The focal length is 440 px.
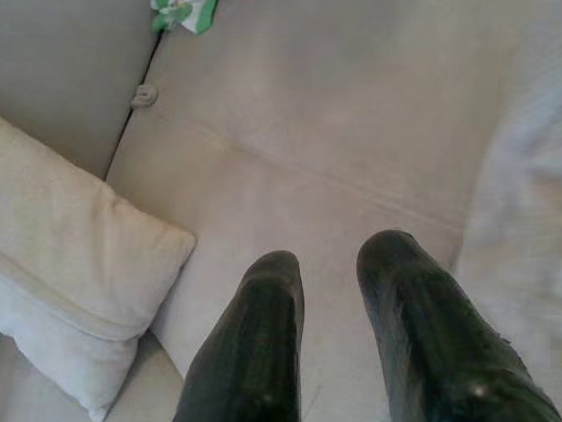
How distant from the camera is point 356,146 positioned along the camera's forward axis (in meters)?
0.380

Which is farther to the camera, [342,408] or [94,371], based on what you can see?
[94,371]

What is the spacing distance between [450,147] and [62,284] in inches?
17.17

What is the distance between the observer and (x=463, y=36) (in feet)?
1.092

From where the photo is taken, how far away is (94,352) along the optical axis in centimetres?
51.5

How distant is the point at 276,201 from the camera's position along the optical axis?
17.20 inches

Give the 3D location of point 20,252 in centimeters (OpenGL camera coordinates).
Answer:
(-30.6, -4.9, -51.7)

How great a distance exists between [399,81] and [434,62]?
0.031 metres

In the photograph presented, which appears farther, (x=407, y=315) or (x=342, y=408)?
(x=342, y=408)

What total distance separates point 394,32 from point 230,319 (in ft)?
1.210

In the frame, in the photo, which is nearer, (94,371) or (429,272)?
(429,272)

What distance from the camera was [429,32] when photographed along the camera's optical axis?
13.94 inches

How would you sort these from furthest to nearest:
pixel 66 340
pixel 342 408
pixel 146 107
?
pixel 146 107 → pixel 66 340 → pixel 342 408

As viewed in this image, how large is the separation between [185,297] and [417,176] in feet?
1.032

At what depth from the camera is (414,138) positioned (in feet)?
1.118

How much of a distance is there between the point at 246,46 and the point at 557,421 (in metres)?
0.535

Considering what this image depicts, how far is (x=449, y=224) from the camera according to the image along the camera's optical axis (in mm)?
302

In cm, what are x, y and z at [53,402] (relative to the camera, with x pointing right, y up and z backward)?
(-37.3, -31.5, -72.0)

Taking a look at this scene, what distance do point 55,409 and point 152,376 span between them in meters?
0.278

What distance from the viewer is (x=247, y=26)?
547 millimetres

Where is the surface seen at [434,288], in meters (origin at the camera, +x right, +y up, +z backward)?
(0.025, -0.013, -0.071)

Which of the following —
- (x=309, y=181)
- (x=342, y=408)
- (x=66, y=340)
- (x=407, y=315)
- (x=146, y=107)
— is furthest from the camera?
(x=146, y=107)

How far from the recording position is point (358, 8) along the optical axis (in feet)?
1.365
